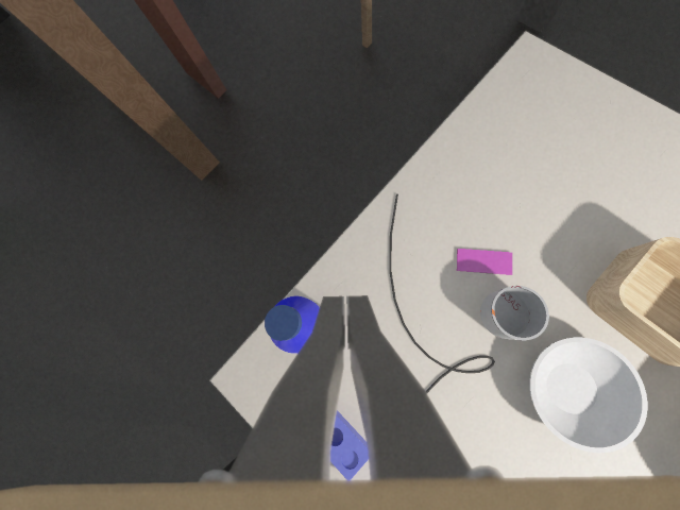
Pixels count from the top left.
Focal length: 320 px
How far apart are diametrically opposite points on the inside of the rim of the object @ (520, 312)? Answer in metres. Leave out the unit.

0.06

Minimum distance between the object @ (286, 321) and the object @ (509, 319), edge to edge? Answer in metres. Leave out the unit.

0.19

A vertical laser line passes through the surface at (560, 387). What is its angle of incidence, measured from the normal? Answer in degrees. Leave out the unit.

0

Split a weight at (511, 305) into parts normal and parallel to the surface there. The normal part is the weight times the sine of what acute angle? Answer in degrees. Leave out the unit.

90

